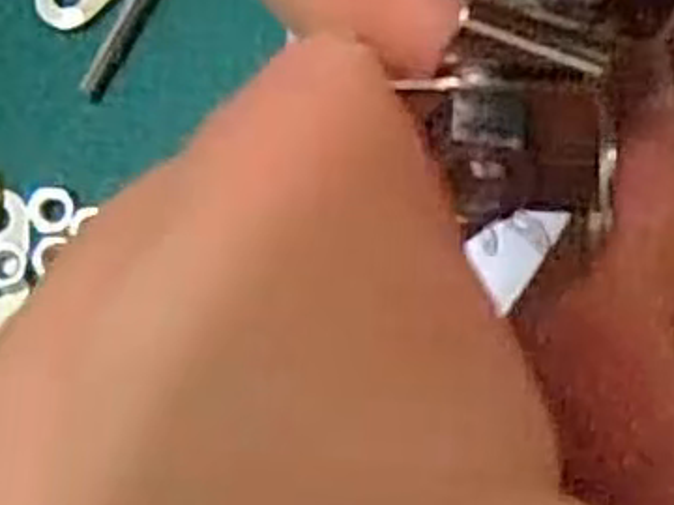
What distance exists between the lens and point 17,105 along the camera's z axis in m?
0.19

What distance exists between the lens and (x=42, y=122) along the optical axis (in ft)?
0.62

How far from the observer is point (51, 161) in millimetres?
187

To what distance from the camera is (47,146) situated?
7.40 inches

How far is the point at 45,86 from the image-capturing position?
191 millimetres

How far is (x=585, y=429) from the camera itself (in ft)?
0.23

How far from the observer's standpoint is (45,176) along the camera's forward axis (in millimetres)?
186
